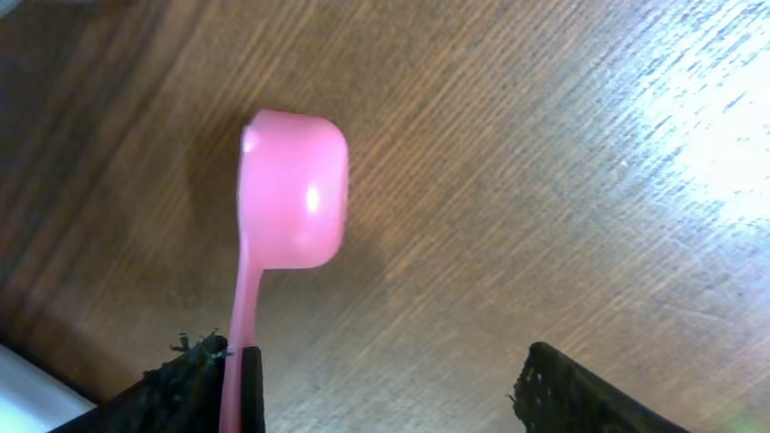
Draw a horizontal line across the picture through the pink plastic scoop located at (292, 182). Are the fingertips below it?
yes

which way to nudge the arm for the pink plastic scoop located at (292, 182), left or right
left

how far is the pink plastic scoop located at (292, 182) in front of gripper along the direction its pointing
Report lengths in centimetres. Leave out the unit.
3.8

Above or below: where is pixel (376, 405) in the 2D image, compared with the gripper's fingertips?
below

